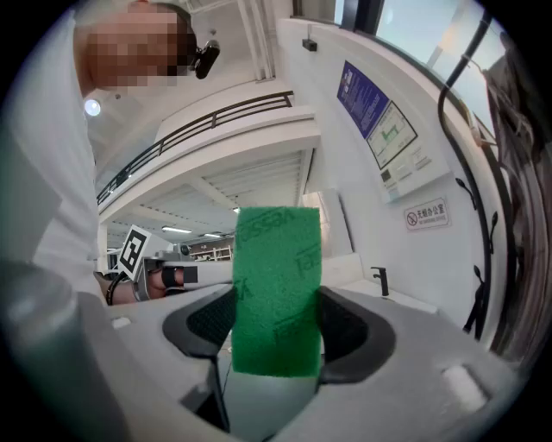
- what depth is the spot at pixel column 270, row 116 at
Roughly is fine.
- The camera sees the spot at pixel column 270, row 116 at a depth of 1.38m.
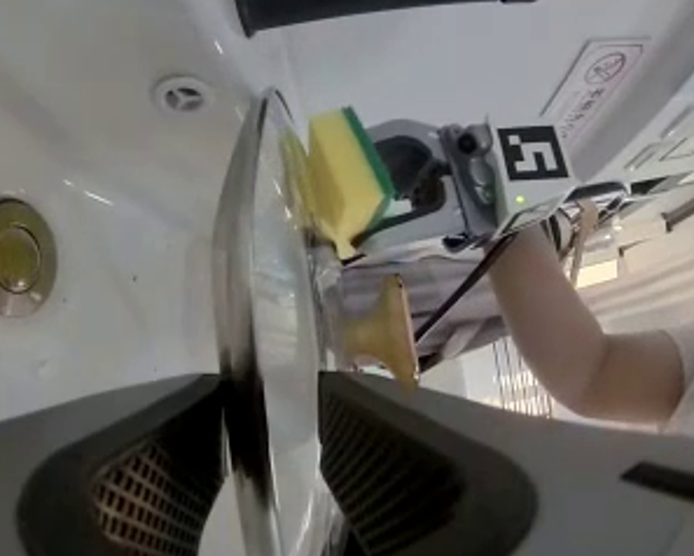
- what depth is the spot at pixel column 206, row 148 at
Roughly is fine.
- The camera sees the spot at pixel column 206, row 148 at a depth of 0.19m.
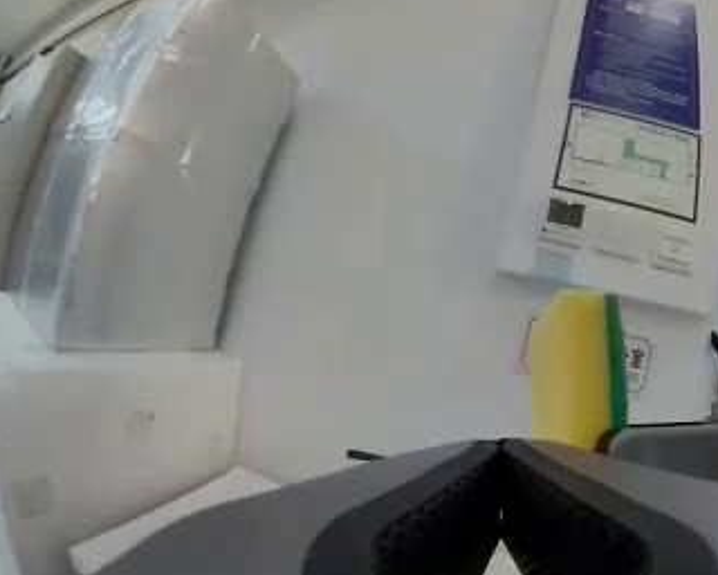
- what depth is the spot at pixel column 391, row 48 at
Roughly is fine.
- The camera sees the spot at pixel column 391, row 48 at a depth of 0.82m.
